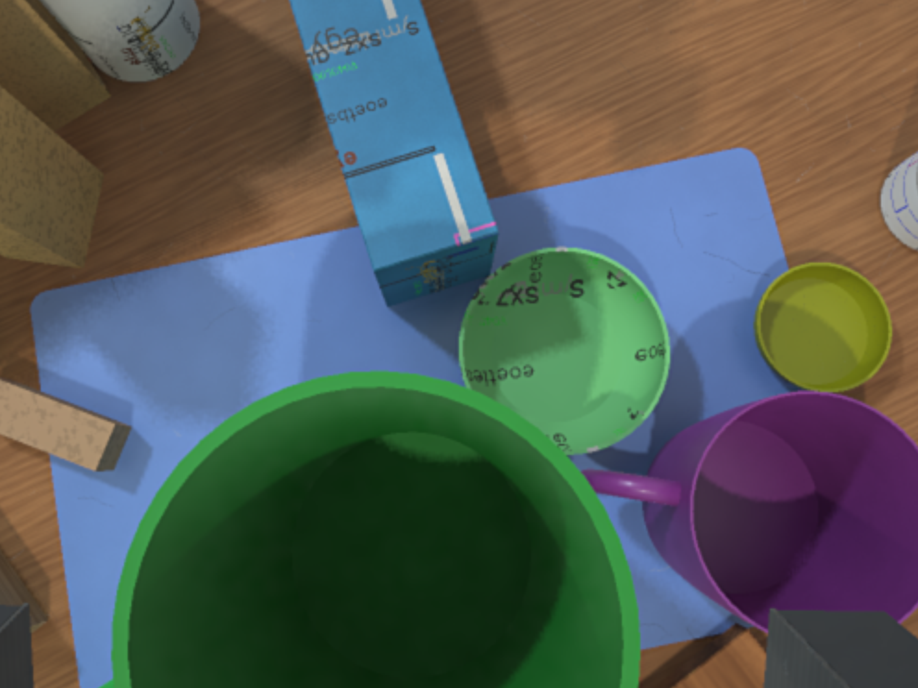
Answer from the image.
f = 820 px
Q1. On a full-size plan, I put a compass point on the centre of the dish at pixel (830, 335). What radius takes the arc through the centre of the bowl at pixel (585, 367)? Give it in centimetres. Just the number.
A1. 13

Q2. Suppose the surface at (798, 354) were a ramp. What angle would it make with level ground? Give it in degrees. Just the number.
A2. 0

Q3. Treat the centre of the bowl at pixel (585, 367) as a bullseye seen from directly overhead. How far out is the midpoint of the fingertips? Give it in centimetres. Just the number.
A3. 10

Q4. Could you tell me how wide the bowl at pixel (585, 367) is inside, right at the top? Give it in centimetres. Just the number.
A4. 10

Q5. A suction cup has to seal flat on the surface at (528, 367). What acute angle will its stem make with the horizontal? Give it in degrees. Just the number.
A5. 90

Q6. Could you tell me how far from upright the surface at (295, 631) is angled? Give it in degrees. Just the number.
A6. 1

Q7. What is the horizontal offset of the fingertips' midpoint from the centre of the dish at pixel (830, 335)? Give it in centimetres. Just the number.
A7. 21

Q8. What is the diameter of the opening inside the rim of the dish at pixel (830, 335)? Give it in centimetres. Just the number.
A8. 6

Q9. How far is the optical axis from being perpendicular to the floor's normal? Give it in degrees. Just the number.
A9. 81

